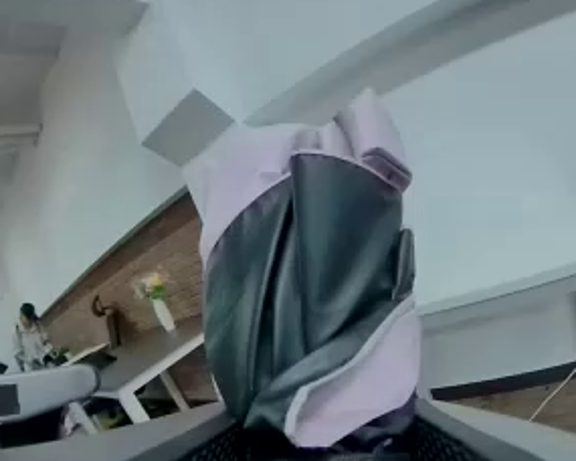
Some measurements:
The scene depth at the surface at column 407, row 431 is 3.3 inches.
The surface at column 445, row 146 has a depth from the camera of 37.5 inches.
The Euclidean distance from the surface at column 407, row 431 to the surface at column 100, row 197 measures 92.5 inches.
The surface at column 445, row 146 lies at a distance from the surface at column 85, row 69 of about 89.7 inches.
Looking through the camera, the surface at column 556, row 338 is about 33.9 inches away.
Along the optical axis, the surface at column 85, row 69 is offset behind the surface at column 316, row 259 by 68.4 inches.
When the surface at column 223, row 322 and the surface at column 100, row 197 are compared by distance to the camera, the closer is the surface at column 223, row 322.
